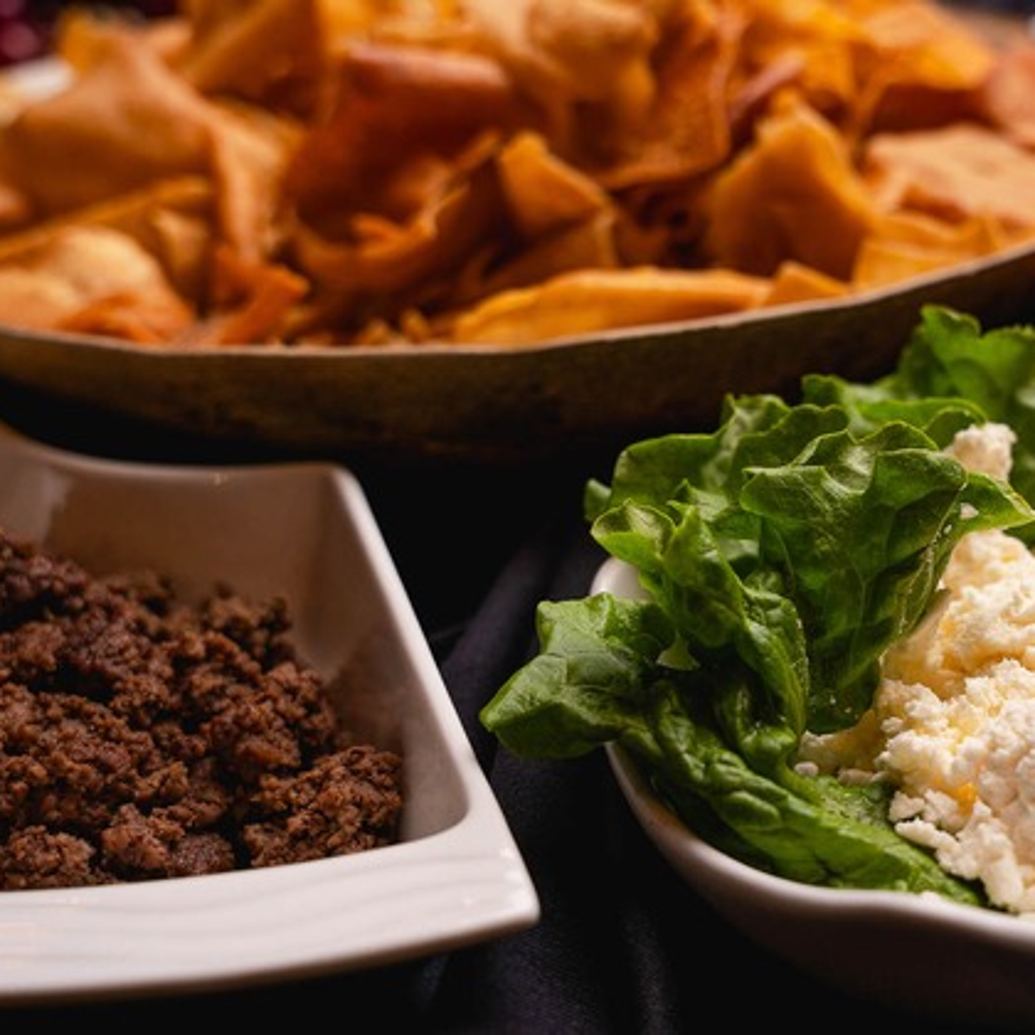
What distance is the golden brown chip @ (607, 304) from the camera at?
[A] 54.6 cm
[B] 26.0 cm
A
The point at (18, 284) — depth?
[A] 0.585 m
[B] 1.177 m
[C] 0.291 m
A
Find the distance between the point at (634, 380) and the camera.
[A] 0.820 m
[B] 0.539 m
B
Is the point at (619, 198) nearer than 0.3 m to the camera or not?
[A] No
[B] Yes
A
